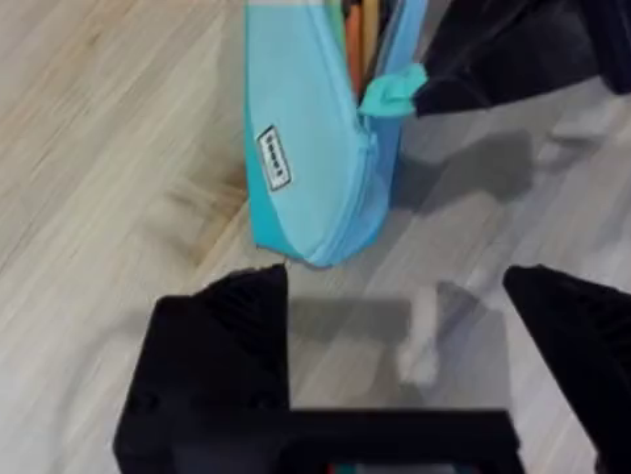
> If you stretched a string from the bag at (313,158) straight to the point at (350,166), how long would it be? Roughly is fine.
Between the bag at (313,158) and the point at (350,166), the distance is 1 inch.
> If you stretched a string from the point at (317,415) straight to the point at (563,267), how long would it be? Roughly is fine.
Between the point at (317,415) and the point at (563,267), the distance is 10 inches.
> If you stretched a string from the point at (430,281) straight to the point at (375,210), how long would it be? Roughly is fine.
Between the point at (430,281) and the point at (375,210), the distance is 3 inches.
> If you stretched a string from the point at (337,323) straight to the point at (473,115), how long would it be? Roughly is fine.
Between the point at (337,323) and the point at (473,115), the distance is 7 inches.
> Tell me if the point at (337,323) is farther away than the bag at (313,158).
Yes.
